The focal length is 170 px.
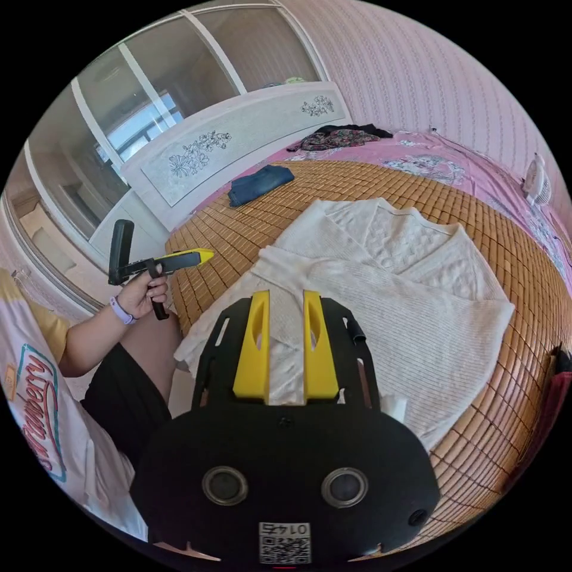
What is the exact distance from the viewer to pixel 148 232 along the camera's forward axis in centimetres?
83.7

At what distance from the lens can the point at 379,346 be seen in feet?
0.607

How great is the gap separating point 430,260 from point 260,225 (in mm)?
408

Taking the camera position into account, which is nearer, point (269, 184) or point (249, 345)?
point (249, 345)

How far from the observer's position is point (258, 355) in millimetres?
72

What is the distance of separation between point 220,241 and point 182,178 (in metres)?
0.674

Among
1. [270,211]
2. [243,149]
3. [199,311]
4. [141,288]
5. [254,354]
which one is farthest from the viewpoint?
[243,149]

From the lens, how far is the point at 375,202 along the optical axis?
0.322 m

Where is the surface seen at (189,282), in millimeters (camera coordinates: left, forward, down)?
(275, 418, -25)

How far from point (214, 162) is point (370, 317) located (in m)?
1.113

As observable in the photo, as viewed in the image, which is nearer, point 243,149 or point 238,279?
point 238,279

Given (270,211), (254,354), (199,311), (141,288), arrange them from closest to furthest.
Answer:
(254,354) < (141,288) < (199,311) < (270,211)

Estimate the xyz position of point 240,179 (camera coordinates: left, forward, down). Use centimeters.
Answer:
(22.0, 65.6, -51.7)

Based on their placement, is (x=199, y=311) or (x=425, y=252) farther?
(x=199, y=311)

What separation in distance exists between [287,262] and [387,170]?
51.2cm

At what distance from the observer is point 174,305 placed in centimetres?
39.9

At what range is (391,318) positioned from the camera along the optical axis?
19.8 cm

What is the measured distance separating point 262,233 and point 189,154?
32.83 inches

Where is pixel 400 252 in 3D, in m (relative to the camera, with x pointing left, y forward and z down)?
(-0.197, 0.251, -0.068)

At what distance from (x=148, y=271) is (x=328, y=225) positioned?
363mm

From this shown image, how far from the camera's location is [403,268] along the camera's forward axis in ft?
0.776

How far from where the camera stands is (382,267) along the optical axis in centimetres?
25.0

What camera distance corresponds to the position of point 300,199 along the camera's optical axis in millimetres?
451
